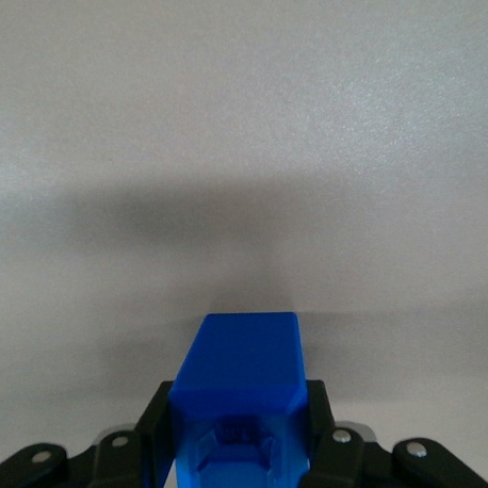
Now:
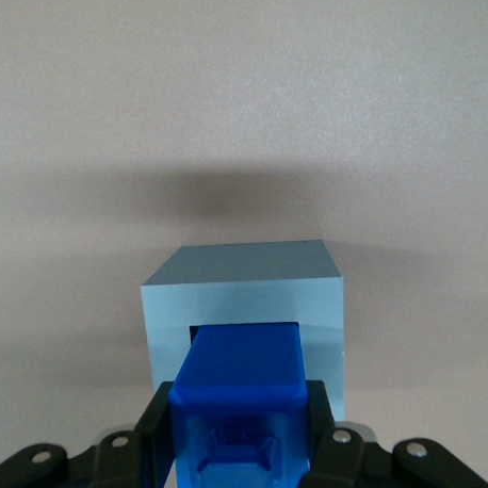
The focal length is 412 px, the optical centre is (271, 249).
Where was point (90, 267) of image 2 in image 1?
out of view
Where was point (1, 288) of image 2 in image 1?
[412, 337]
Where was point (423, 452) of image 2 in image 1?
on the gripper
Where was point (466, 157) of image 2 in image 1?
out of view
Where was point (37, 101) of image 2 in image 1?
[483, 74]
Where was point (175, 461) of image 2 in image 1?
on the gripper
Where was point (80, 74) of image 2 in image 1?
out of view
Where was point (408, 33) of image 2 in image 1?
out of view
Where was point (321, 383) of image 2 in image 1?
on the gripper
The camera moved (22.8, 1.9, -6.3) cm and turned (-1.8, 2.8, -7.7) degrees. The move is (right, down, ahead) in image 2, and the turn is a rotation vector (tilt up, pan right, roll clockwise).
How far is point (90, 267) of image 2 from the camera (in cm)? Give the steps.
Match in image 1: out of view, so can't triangulate
Depth by eye ≈ 26.2 cm
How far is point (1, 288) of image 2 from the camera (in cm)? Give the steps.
Match in image 1: (412, 337)
Lens distortion: small
With the camera's turn undone = (412, 337) rotated by (1.8, -2.8, 7.7) degrees = (377, 339)
Disparity in x = 377 - 1 = 376 px
Pixels from centre = 377 - 271 = 106 px
Depth = (focal length · move right - pixels from centre · move ahead) / disparity = (412 · 22.8 - 106 · (-6.3)) / 376 = (9393.6 - (-667.8)) / 376 = 10061.4 / 376 = 26.8 cm
